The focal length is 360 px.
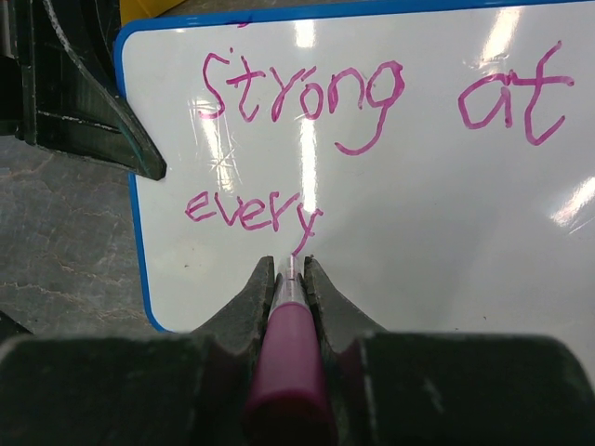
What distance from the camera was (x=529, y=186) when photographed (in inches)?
6.08

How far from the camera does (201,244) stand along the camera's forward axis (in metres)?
0.233

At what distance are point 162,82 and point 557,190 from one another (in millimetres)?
208

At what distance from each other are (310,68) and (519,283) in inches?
5.56

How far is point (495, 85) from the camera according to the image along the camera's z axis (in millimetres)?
149

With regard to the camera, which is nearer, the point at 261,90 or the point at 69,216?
the point at 261,90

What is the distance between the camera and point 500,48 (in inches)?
5.71

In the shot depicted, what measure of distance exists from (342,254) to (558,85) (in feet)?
0.390

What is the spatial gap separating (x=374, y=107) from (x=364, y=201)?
0.045 m

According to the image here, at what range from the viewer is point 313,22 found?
0.556ft

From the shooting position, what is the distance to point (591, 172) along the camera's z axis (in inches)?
5.71

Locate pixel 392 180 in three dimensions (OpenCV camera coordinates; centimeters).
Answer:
(4.7, -2.1, 17.6)

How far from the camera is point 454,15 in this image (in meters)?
0.148

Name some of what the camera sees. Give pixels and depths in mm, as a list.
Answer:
- marker (288,353): 70 mm

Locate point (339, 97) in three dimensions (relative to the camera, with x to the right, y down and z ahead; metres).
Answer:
(0.021, -0.061, 0.174)

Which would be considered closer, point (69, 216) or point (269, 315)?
point (269, 315)

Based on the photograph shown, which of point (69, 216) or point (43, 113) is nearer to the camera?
point (43, 113)

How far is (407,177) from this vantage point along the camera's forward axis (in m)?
0.173
